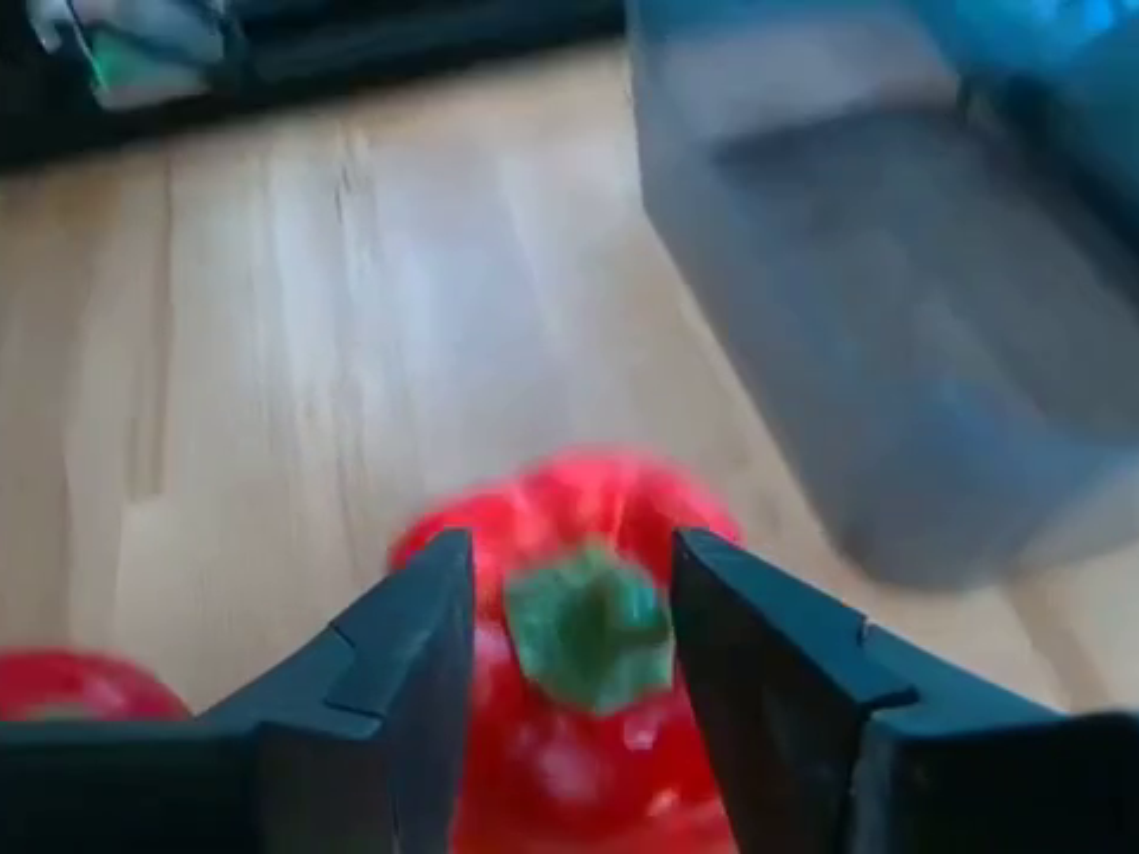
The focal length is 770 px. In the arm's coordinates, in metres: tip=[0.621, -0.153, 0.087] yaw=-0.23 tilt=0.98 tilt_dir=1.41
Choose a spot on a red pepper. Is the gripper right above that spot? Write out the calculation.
Red pepper: pixel (587, 641)
Spot straight below the gripper: (592, 642)
Error right in the picture: about -0.001 m
Error up in the picture: about 0.001 m
Picture right, in the arm's axes = (cos(yaw), sin(yaw)) = (cos(-0.23), sin(-0.23)) = (0.974, -0.228)
Picture up, in the arm's axes = (-sin(yaw), cos(yaw)) = (0.228, 0.974)
Move = error right * picture right + error up * picture up = -0.001 * (0.974, -0.228) + 0.001 * (0.228, 0.974) = (-0.001, 0.001) m
Target = tip + move = (0.621, -0.153) + (-0.001, 0.001) = (0.620, -0.152) m
Distance to move = sqrt((-0.001)^2 + 0.001^2) = 0.001 m
Lined up (within 0.02 m)? 0.001 < 0.02, so yes
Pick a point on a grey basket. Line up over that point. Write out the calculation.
Grey basket: pixel (902, 333)
Spot straight below the gripper: (592, 642)
Error right in the picture: about 0.098 m
Error up in the picture: about 0.110 m
Picture right, in the arm's axes = (cos(yaw), sin(yaw)) = (cos(-0.23), sin(-0.23)) = (0.974, -0.228)
Picture up, in the arm's axes = (-sin(yaw), cos(yaw)) = (0.228, 0.974)
Move = error right * picture right + error up * picture up = 0.098 * (0.974, -0.228) + 0.110 * (0.228, 0.974) = (0.121, 0.085) m
Target = tip + move = (0.621, -0.153) + (0.121, 0.085) = (0.742, -0.068) m
Distance to move = sqrt(0.121^2 + 0.085^2) = 0.148 m
Already lined up (within 0.02 m)? 0.148 >= 0.02, so no
